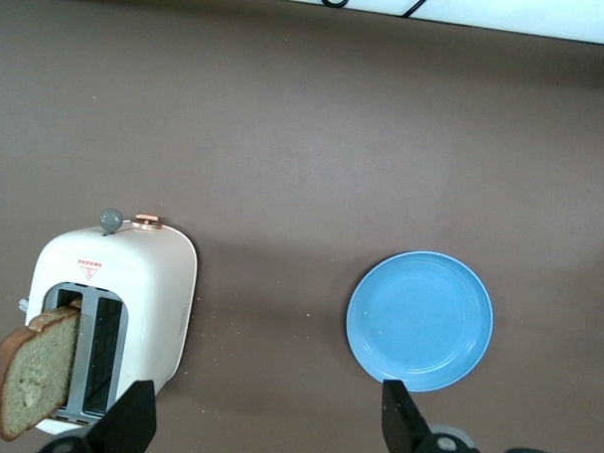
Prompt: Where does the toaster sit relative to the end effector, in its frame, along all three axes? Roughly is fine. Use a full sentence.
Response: Getting the fingertips onto the toaster requires moving 15 centimetres left, 2 centimetres up and 22 centimetres forward.

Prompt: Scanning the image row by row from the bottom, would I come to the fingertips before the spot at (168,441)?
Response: No.

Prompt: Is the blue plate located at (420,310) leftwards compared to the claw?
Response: No.

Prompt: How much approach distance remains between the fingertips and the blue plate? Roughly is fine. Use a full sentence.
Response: Depth-wise, along the approach, the blue plate lies in front of the fingers by 37 centimetres.

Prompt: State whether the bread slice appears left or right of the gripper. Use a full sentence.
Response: With respect to the fingers, the bread slice is located on the left.

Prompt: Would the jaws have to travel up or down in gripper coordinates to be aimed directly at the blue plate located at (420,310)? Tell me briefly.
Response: It's down in the gripper's frame.

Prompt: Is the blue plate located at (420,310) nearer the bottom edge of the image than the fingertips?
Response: No.

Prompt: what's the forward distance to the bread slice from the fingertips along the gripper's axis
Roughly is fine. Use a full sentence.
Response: The forward offset of the bread slice from the gripper's fingertips along the gripper's axis is 17 centimetres.

